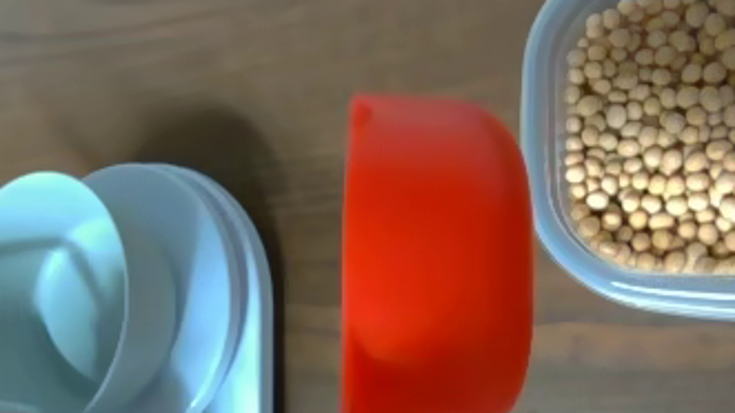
Check whether the surface at (236,378) lies at a greater depth than the surface at (571,32). Write 1 for yes and 0 for no.
Answer: 1
Check whether the surface at (283,34) lies at a greater depth than the surface at (691,189). Write 1 for yes and 0 for no.
Answer: 1
Check whether the surface at (420,3) lies at a greater depth than the surface at (607,140). Write 1 for yes and 0 for no.
Answer: 1
What's the range from the camera to the surface at (240,49), in centimeters? Reply in plain English.
Answer: The surface at (240,49) sits about 39 cm away.
